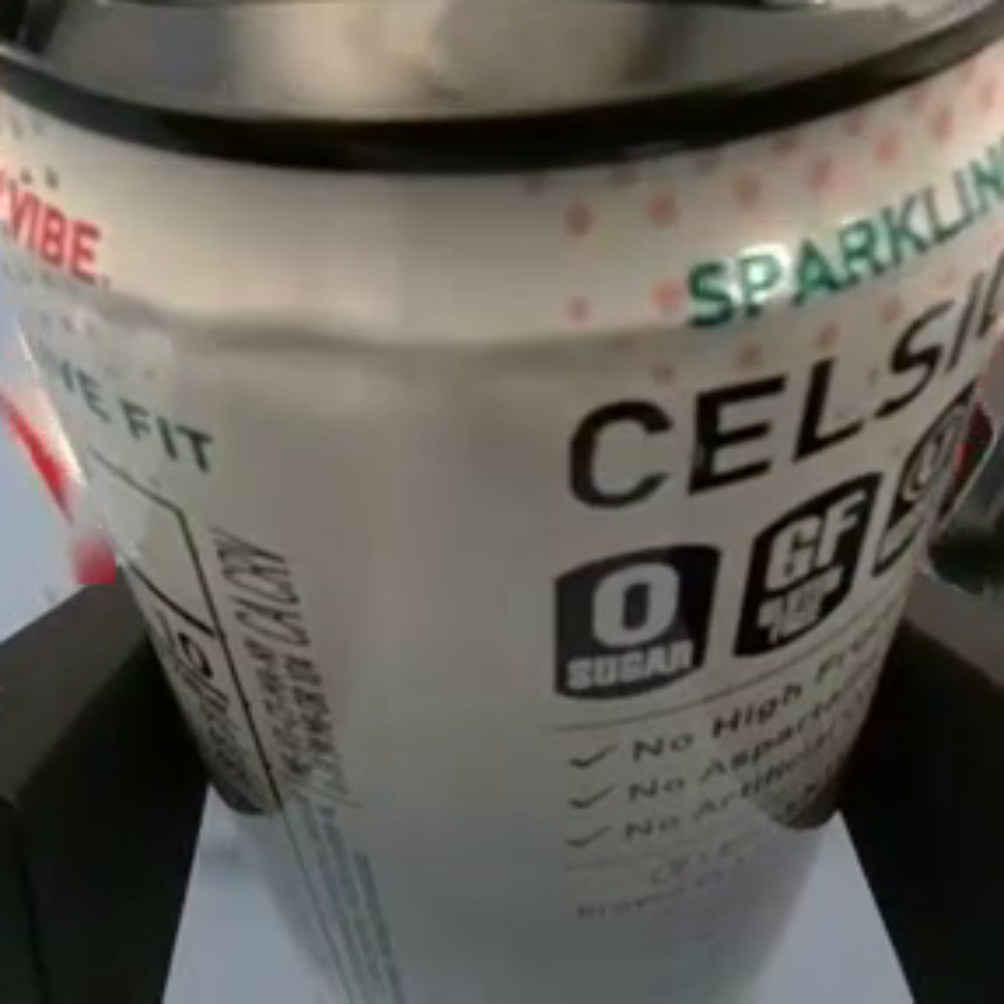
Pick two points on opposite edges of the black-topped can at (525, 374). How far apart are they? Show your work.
Real size ≈ 4.8 cm
Edge pixels: (36, 374), (974, 374)
Size in the image = 974 - 36 = 938 px
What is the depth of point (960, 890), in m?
0.08
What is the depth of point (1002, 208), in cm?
5.0
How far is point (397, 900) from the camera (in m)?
0.08
